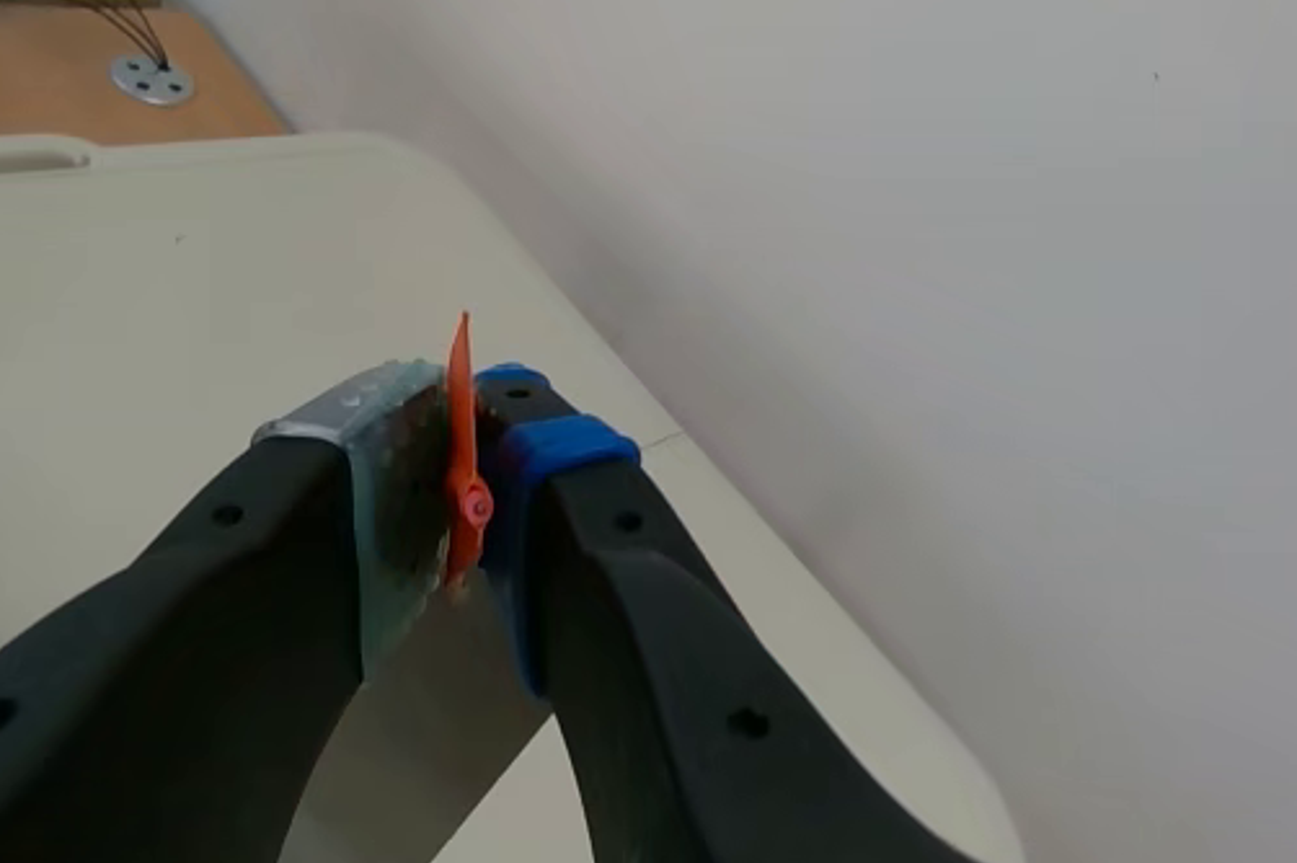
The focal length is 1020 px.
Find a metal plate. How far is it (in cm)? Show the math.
Pixel: (135, 73)
Edge pixels: (111, 69), (192, 94)
Span in pixels = √((192 - 111)² + (94 - 69)²) = 85 px
Physical span ≈ 7.4 cm
Distance from the camera = focal length · physical span / span in pixels = 1020 · 7.4 / 85 = 88.8 cm
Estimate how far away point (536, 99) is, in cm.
76.4
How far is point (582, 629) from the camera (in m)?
0.090
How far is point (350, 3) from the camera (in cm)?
87.6
